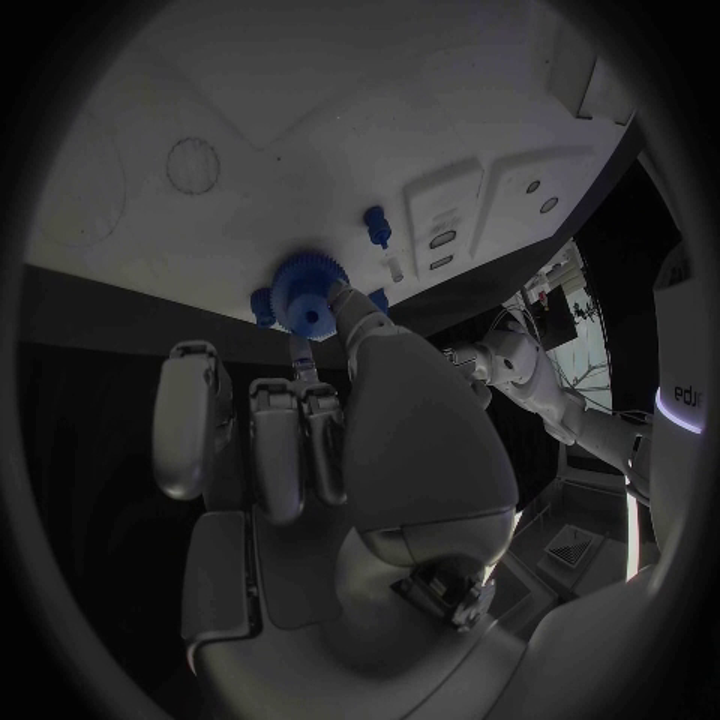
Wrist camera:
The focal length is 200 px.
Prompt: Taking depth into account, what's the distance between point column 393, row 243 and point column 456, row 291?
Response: ~0.219 m

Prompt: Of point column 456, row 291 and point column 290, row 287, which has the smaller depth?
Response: point column 290, row 287

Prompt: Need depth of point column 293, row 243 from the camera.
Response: ~0.116 m

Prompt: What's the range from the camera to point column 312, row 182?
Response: ~0.083 m

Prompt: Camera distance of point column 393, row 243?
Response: ~0.150 m

